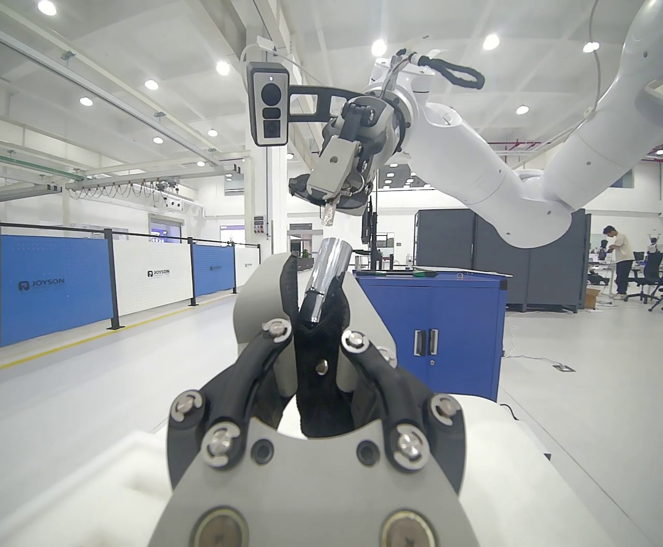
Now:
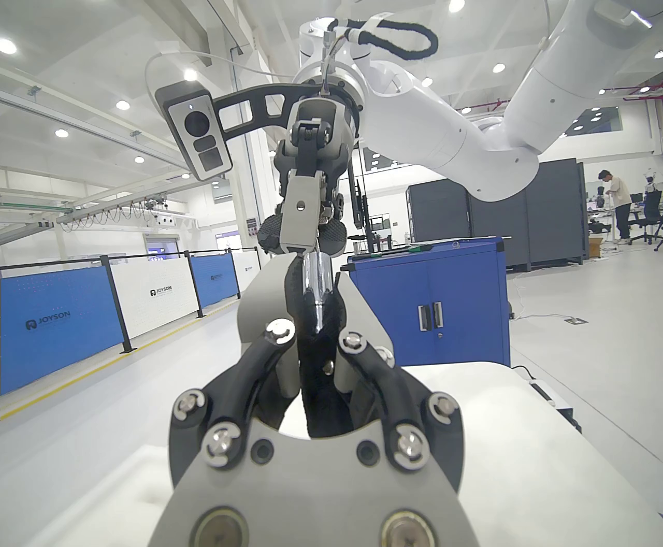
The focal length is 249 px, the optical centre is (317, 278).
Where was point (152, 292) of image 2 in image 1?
[149, 273]
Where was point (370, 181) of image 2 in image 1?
[382, 198]
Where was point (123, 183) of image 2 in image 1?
[138, 160]
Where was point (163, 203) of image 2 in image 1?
[175, 186]
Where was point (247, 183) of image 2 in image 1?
[261, 180]
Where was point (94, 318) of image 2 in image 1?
[87, 289]
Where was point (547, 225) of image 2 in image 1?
[547, 269]
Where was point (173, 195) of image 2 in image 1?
[185, 180]
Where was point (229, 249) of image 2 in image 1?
[232, 243]
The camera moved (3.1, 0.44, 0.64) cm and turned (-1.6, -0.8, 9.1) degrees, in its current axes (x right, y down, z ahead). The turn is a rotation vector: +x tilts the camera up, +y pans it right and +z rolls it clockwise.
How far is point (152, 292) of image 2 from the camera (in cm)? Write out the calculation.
Match in image 1: (149, 273)
Lens distortion: small
With the camera's turn undone = (149, 273) rotated by (1.6, 0.8, -9.1) degrees = (155, 292)
Shift in x = 155 - 152 = 3 px, too small to triangulate
Depth by eye ≈ 336.6 cm
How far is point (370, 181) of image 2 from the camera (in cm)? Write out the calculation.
Match in image 1: (382, 198)
Lens distortion: small
With the camera's turn undone = (382, 198) rotated by (1.6, 0.8, -9.1) degrees = (372, 180)
Shift in x = 372 - 370 = 2 px, too small to triangulate
Depth by eye ≈ 616.5 cm
